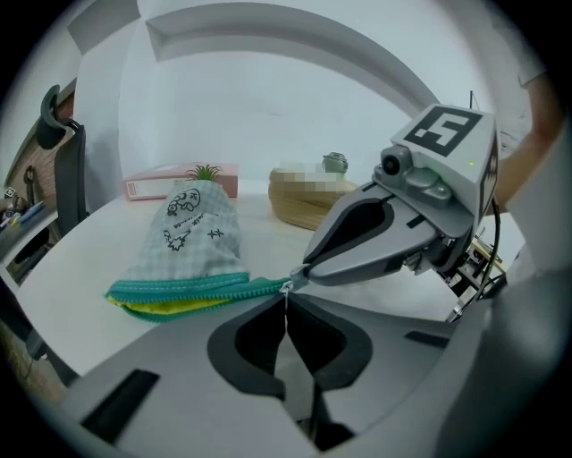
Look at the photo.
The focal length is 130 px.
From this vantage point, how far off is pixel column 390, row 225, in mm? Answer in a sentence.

Pixel column 390, row 225 lies at roughly 87 millimeters from the camera.

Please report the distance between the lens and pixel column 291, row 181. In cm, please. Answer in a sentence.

The distance between the lens and pixel column 291, row 181 is 21.4 centimeters.

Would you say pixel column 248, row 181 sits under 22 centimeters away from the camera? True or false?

false

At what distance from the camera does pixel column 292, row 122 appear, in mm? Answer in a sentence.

The depth of pixel column 292, row 122 is 501 millimeters.

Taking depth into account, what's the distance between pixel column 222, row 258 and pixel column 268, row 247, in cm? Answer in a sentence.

Measured in 3D, the distance from pixel column 222, row 258 to pixel column 268, row 247 is 9.5 centimeters.

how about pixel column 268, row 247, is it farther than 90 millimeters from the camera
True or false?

true

